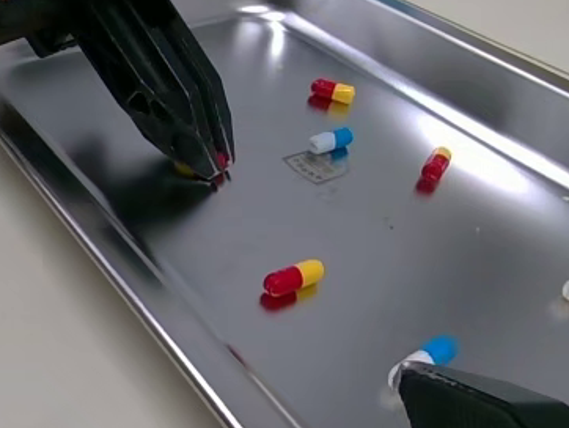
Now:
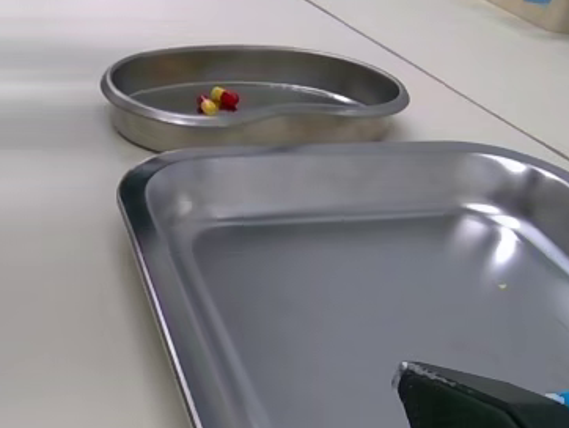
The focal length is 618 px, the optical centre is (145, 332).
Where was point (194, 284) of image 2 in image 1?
[17, 109]
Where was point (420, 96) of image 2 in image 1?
out of view
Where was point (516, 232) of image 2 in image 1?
[282, 22]
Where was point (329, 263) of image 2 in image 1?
hidden
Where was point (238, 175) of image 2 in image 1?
hidden
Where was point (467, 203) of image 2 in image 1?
[240, 7]
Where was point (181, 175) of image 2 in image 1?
out of view
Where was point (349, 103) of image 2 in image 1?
out of view
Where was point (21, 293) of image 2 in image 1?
out of view
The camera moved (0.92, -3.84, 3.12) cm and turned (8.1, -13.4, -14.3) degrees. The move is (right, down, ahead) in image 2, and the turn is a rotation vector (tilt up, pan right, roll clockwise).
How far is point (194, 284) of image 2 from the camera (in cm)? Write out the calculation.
Same point in image 1: (17, 109)
Lens distortion: small
Without the rotation = (17, 109) rotated by (-8.1, 13.4, 14.3) degrees = (209, 199)
Parallax in y = 199 - 284 = -85 px
Pixels from centre = 199 - 332 = -133 px
Depth = (focal length × move down - pixels from centre × move ahead) / parallax = (618 × (-3.84) - (-133) × 3.12) / (-85) = (-2373.12 - (-414.96)) / (-85) = -1958.16 / (-85) = 23.0 cm
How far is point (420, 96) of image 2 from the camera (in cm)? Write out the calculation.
Same point in image 1: out of view, so can't triangulate
Estimated depth ≈ 41.7 cm
